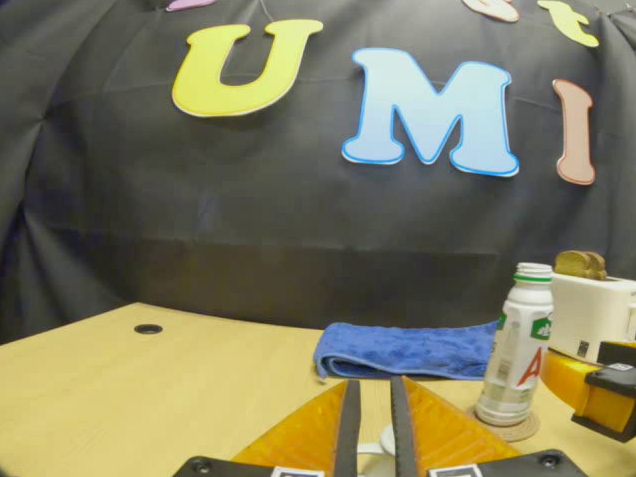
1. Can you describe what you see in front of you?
A light wooden table stands in front of a dark cloth backdrop decorated with large colourful letters. On the right of the table are a folded blue towel, a mostly white bottle on a round coaster, and a white toaster with bread in it. Orange and black gripper fingers reach in from the bottom, near a small white object, and another orange and black part shows at the right edge.
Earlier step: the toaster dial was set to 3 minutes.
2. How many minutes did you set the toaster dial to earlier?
3 minutes
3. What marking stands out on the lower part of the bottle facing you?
A large red letter A
4. closer to camera: the bottle at pixel 516,345 or the point at 500,99?
the bottle at pixel 516,345
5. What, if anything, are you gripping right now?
I don't appear to be gripping anything, though a white object is partly visible just behind my fingers.
6. which is nearer, the point at 249,262 or the coaster at pixel 510,425
the coaster at pixel 510,425
